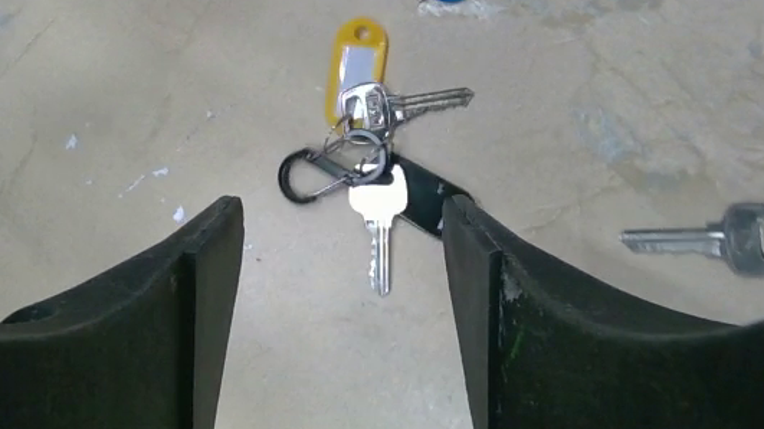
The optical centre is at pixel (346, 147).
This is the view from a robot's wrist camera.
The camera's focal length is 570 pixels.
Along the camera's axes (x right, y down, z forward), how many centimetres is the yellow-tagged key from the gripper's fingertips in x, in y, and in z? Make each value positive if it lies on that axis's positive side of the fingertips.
0.7, -5.8, 8.8
